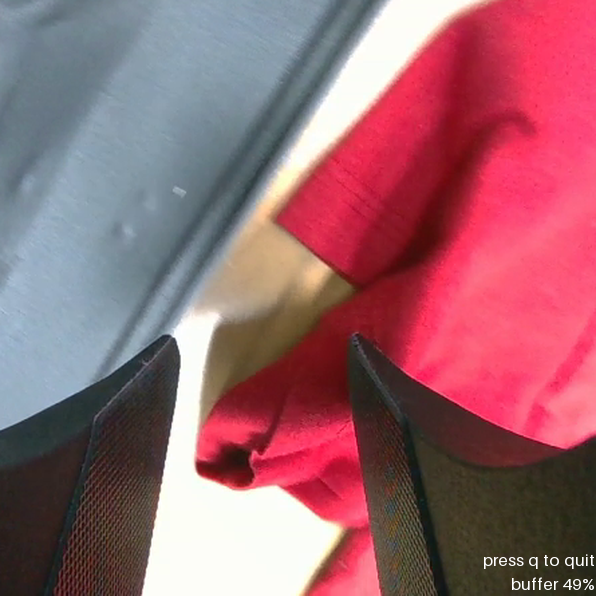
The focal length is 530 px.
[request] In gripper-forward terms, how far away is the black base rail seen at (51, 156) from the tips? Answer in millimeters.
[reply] 40 millimeters.
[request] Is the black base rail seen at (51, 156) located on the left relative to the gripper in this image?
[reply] Yes.
